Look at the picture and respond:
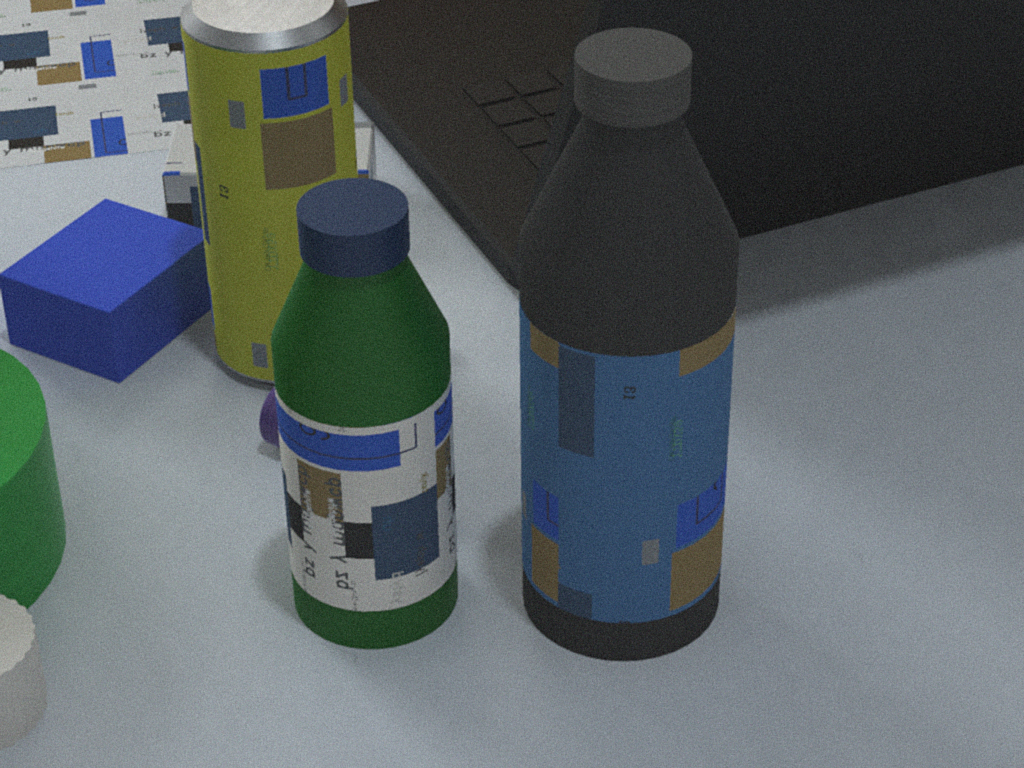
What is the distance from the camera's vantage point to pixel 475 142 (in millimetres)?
871

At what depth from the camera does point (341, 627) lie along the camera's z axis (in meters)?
0.65

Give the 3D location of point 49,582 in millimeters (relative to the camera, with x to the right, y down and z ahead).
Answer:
(-141, 61, 676)

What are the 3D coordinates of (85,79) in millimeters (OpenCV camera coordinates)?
(-182, -130, 943)

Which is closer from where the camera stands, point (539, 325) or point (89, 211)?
point (539, 325)

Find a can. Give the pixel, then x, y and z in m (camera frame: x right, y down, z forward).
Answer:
(263, 151), at (-0.079, -0.074, 0.701)

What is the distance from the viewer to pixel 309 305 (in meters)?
0.60

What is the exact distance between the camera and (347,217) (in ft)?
1.93

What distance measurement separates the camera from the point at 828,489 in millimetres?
710

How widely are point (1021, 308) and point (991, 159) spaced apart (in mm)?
92

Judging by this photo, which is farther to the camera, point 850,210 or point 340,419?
point 850,210

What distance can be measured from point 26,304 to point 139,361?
4.3 centimetres

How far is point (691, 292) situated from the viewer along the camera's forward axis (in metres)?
0.58

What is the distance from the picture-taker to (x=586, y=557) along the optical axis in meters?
0.62

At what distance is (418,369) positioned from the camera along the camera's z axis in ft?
1.97

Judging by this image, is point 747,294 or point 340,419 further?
point 747,294

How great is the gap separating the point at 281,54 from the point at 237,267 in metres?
0.08

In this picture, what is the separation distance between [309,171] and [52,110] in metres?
0.25
